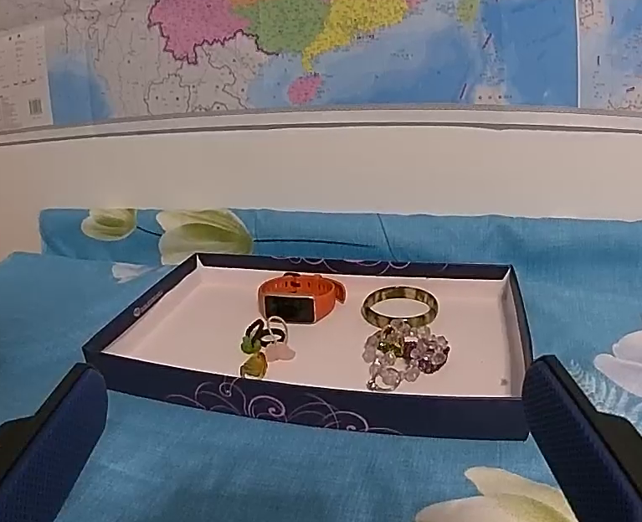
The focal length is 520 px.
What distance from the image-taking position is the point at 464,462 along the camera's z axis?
0.259 meters

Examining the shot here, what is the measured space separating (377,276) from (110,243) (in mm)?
352

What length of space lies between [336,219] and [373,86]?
142mm

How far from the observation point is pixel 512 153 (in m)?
0.475

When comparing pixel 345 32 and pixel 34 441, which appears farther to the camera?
pixel 345 32

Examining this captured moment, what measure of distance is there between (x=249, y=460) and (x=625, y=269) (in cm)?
40.0

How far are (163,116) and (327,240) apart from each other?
240mm

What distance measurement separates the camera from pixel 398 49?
46.5 centimetres

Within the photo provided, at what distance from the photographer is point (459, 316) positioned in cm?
40.9

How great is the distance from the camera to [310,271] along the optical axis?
465 millimetres

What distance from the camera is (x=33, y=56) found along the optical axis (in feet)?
1.891

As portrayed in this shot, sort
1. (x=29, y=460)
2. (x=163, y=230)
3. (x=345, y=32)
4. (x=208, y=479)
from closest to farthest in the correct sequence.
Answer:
(x=29, y=460) → (x=208, y=479) → (x=345, y=32) → (x=163, y=230)

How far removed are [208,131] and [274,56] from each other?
0.375 ft

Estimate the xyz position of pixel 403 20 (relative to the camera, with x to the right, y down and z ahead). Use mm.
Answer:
(80, -231, 453)

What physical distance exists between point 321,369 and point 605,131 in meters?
0.356

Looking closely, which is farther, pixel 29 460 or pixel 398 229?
pixel 398 229

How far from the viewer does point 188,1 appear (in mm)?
499

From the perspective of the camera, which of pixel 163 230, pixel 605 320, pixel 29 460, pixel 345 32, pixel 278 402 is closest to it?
pixel 29 460

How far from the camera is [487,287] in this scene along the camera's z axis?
1.403 ft

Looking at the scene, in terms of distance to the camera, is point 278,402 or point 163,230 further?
point 163,230

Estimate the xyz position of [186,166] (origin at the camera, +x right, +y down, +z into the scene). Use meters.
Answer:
(-0.156, -0.108, 0.573)

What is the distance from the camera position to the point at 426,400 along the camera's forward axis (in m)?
0.270

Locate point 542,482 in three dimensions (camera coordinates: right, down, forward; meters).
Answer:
(0.116, 0.118, 0.235)
